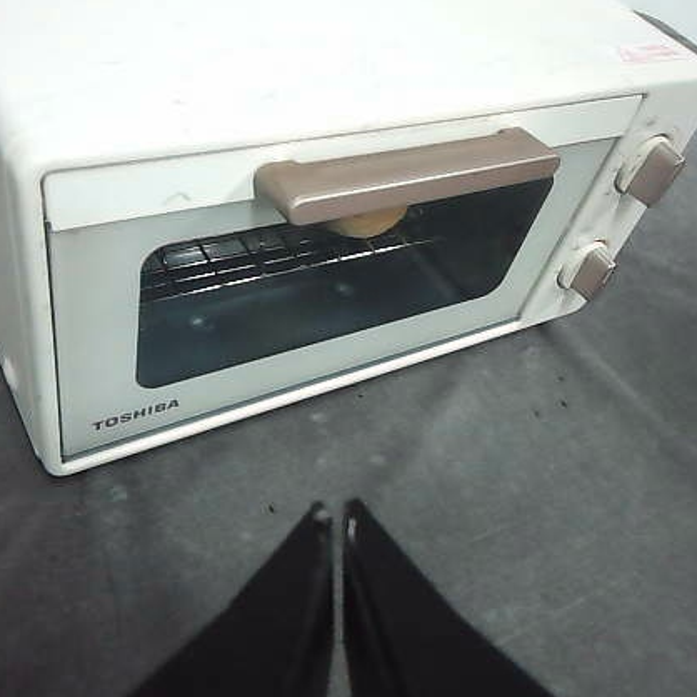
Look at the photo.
### If I want the jaws centered on the handle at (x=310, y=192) vertically in the wrist view, how far up or down do I go? [cm]
2.9 cm up

### Is the handle still farther away than 8.8 cm along the line the tool tip is pointing?
yep

### Determine the left-right offset of the handle from the fingertips. [cm]
1.0 cm to the left

